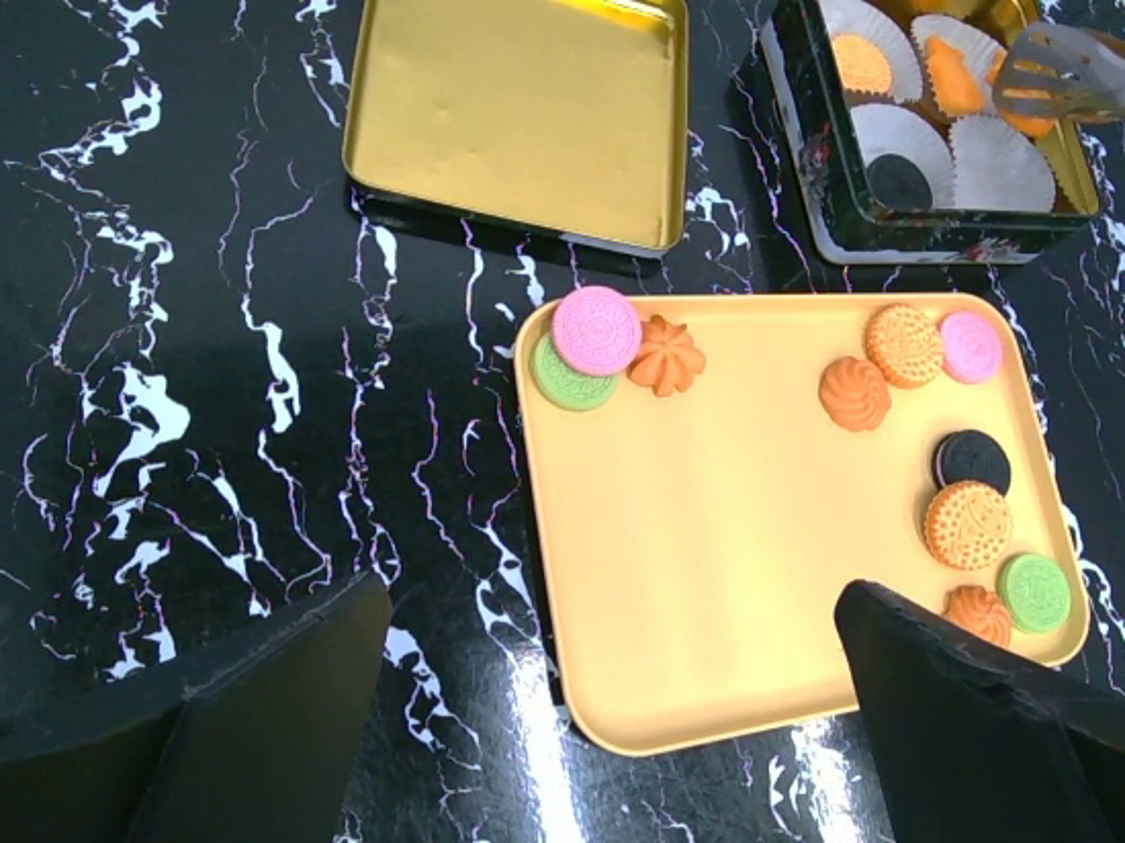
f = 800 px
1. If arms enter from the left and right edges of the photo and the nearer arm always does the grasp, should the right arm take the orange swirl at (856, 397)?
yes
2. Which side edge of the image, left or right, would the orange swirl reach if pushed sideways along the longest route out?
left
